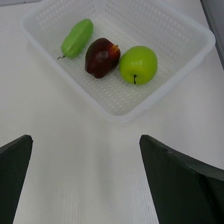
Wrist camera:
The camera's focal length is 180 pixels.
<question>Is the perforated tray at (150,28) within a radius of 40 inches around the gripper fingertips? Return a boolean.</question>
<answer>true</answer>
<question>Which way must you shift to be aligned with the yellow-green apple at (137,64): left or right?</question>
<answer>right</answer>
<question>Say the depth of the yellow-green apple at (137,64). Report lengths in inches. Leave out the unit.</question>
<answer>14.3</answer>
